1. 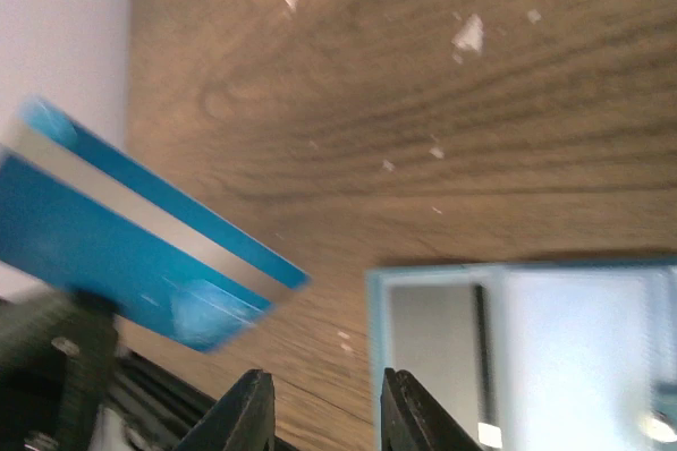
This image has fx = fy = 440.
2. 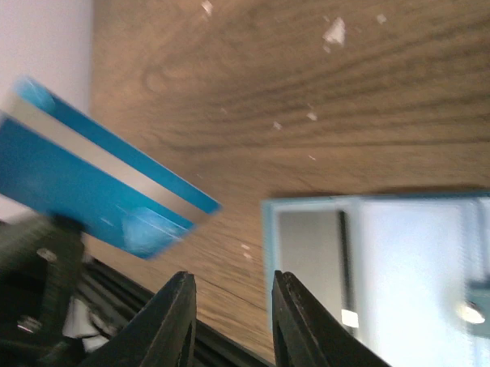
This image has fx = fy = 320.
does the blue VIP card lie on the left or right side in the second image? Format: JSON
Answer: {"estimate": "left"}
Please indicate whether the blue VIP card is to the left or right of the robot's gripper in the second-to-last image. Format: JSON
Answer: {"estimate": "left"}
